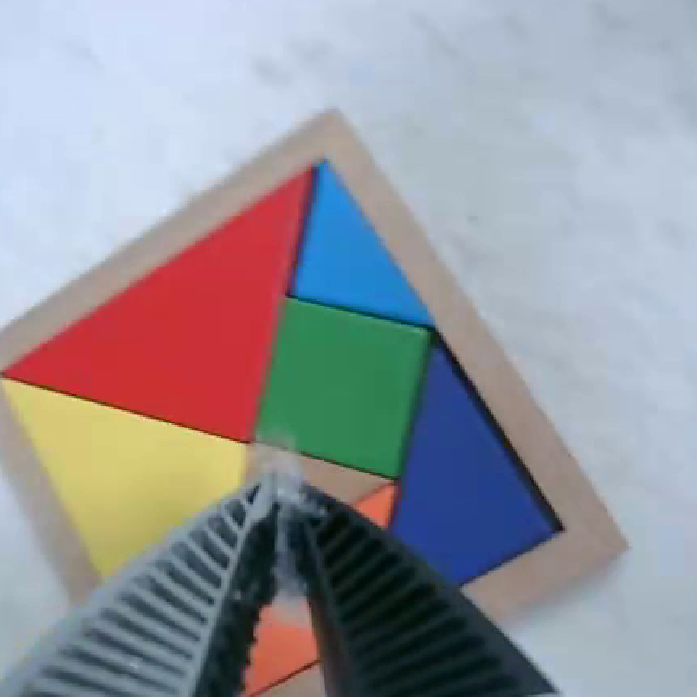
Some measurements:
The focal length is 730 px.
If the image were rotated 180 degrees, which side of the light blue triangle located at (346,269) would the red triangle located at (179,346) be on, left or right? Right.
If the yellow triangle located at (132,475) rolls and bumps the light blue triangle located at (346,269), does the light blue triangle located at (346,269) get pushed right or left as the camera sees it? Right.
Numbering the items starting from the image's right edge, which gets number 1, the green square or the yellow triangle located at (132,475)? The green square.
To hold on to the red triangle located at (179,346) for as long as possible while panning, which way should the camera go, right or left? Left.
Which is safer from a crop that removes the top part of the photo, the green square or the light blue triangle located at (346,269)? The green square.
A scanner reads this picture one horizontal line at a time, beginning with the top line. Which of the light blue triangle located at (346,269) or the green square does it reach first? The light blue triangle.
